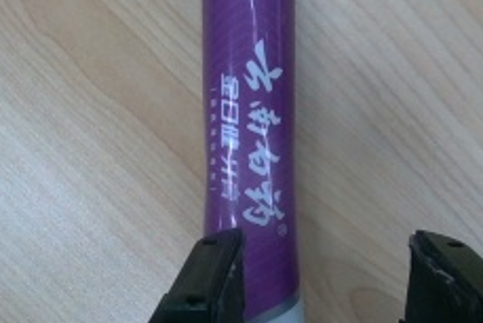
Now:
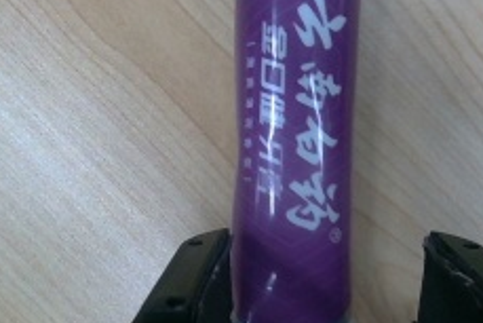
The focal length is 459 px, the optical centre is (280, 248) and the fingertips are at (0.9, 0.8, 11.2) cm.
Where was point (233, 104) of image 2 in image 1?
[203, 136]
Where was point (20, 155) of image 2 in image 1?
[34, 180]
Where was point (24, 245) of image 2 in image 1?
[36, 254]
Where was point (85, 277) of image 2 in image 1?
[87, 279]
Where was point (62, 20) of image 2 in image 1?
[70, 77]
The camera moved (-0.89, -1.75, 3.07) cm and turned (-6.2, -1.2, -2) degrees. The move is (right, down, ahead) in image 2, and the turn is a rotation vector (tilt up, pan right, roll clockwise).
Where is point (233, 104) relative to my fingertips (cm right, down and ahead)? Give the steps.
Match in image 1: (203, 136)
Lens distortion: small
Corrected for the turn = (203, 136) rotated by (6.2, 1.2, 2) degrees = (215, 80)
Parallax in y = 80 - 104 = -24 px
Pixels from centre = 80 - 248 = -168 px
Depth = (focal length * move down - pixels from centre * move ahead) / parallax = (459 * (-1.75) - (-168) * 3.07) / (-24) = (-803.25 - (-515.76)) / (-24) = -287.49 / (-24) = 12.0 cm
Right of the camera = (x - centre x) * depth / focal length = (233 - 280) * 12.0 / 459 = -1.2 cm
Down from the camera = (y - centre y) * depth / focal length = (104 - 248) * 12.0 / 459 = -3.8 cm
From the fingertips = (right, down, depth) - fingertips = (-1.2, -3.8, 12.0) - (0.9, 0.8, 11.2) = (-2.1, -4.6, 0.8) cm
If I closed now, would that point be between the fingertips? no
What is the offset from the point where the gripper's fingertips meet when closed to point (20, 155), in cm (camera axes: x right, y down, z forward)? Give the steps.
Match in image 1: (34, 180)
Lens distortion: small
Corrected for the turn = (34, 180) rotated by (6.2, 1.2, 2) degrees = (44, 121)
Parallax in y = 121 - 155 = -34 px
Pixels from centre = 121 - 248 = -127 px
Depth = (focal length * move down - pixels from centre * move ahead) / parallax = (459 * (-1.75) - (-127) * 3.07) / (-34) = (-803.25 - (-389.89)) / (-34) = -413.36 / (-34) = 12.2 cm
Right of the camera = (x - centre x) * depth / focal length = (20 - 280) * 12.2 / 459 = -6.9 cm
Down from the camera = (y - centre y) * depth / focal length = (155 - 248) * 12.2 / 459 = -2.5 cm
From the fingertips = (right, down, depth) - fingertips = (-6.9, -2.5, 12.2) - (0.9, 0.8, 11.2) = (-7.8, -3.3, 1.0) cm
If I closed now, would that point be between the fingertips? no
